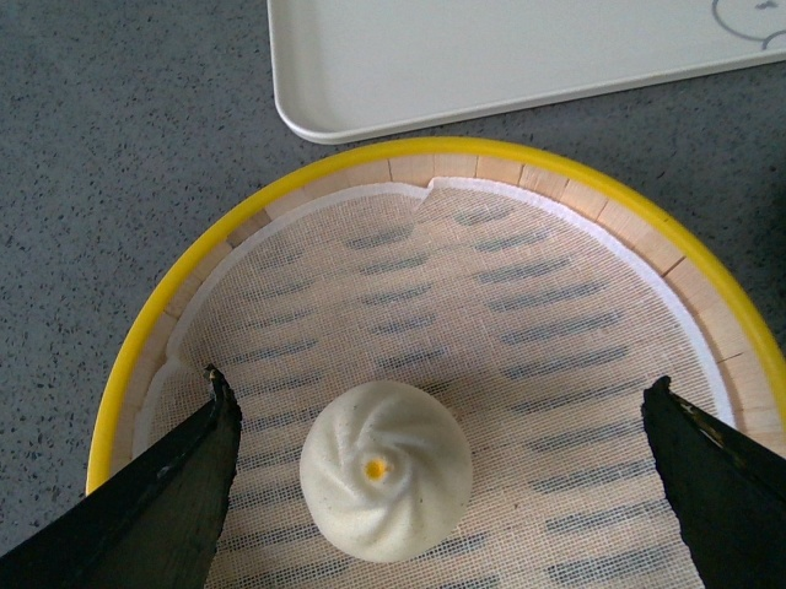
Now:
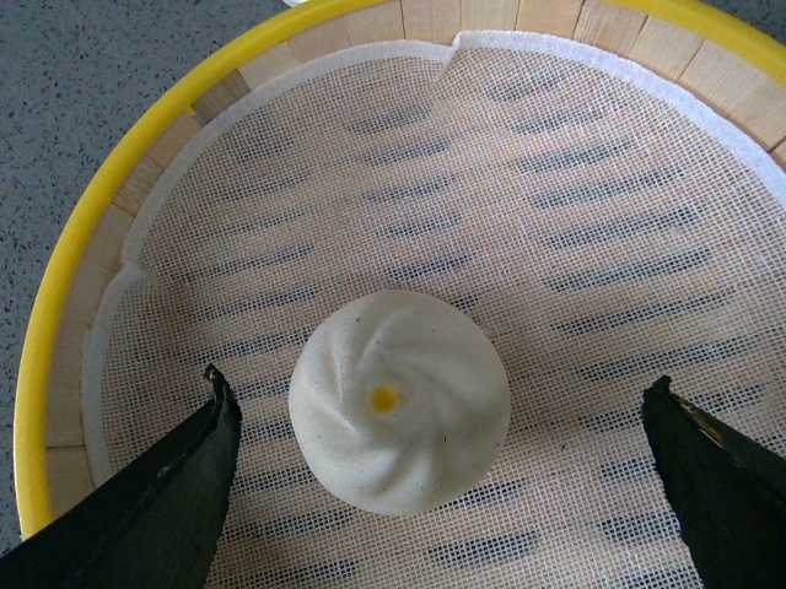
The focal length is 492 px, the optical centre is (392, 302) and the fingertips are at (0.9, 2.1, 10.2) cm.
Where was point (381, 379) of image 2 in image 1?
[373, 454]
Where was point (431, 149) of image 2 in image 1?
[412, 263]
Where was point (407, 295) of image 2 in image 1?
[392, 385]
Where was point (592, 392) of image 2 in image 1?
[538, 460]
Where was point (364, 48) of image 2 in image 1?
[360, 188]
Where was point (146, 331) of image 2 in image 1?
[181, 410]
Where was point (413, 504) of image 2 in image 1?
[397, 553]
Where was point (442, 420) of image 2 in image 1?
[419, 486]
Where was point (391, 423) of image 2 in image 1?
[380, 489]
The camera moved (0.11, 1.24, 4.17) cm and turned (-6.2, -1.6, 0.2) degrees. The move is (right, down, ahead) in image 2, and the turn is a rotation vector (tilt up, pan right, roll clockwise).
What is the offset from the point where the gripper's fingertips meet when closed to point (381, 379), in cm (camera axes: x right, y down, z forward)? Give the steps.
Match in image 1: (373, 454)
Lens distortion: small
Without the rotation = (373, 454) rotated by (6.2, 1.6, -0.2) degrees = (388, 397)
Shift in y = 397 - 379 = 18 px
Pixels from centre = 397 - 302 = 95 px
Depth = (focal length · move down - pixels from centre · move ahead) / shift = (492 · 1.24 - 95 · 4.17) / 18 = (610.08 - 396.15) / 18 = 213.93 / 18 = 11.9 cm
Right of the camera = (x - centre x) · depth / focal length = (381 - 392) · 11.9 / 492 = -0.3 cm
Down from the camera = (y - centre y) · depth / focal length = (379 - 302) · 11.9 / 492 = 1.9 cm
Offset = (right, down, depth) - fingertips = (-0.3, 1.9, 11.9) - (0.9, 2.1, 10.2) = (-1.2, -0.2, 1.7) cm
Would closing now pinch that exact spot? no
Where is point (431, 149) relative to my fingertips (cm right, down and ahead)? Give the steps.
Match in image 1: (412, 263)
Lens distortion: small
Without the rotation = (412, 263) rotated by (6.2, 1.6, -0.2) degrees = (426, 209)
Shift in y = 209 - 149 = 60 px
Pixels from centre = 209 - 302 = -93 px
Depth = (focal length · move down - pixels from centre · move ahead) / shift = (492 · 1.24 - (-93) · 4.17) / 60 = (610.08 - (-387.81)) / 60 = 997.89 / 60 = 16.6 cm
Right of the camera = (x - centre x) · depth / focal length = (431 - 392) · 16.6 / 492 = 1.3 cm
Down from the camera = (y - centre y) · depth / focal length = (149 - 302) · 16.6 / 492 = -5.2 cm
Offset = (right, down, depth) - fingertips = (1.3, -5.2, 16.6) - (0.9, 2.1, 10.2) = (0.4, -7.3, 6.4) cm
Would closing now pinch that exact spot? no
